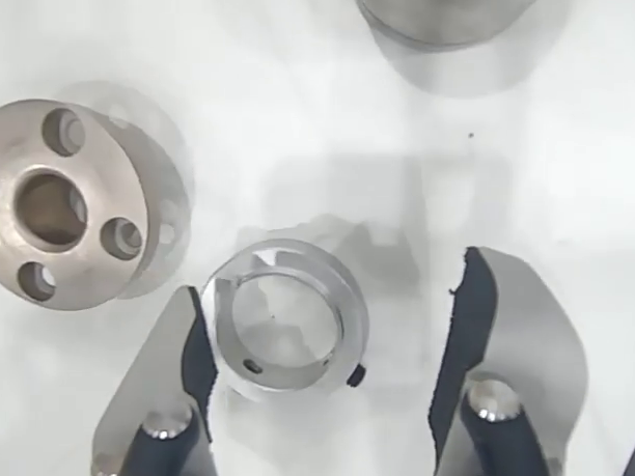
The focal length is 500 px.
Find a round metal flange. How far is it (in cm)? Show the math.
Location: (60, 219)
Endpoints: (20, 100), (92, 306)
Size in pixels = √((92 - 20)² + (306 - 100)²) = 218 px
Physical size ≈ 5.7 cm
Depth = focal length · physical size / size in pixels = 500 · 5.7 / 218 = 13.1 cm
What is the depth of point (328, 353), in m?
0.149
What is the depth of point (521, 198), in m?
0.136
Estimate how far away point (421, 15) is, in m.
0.096
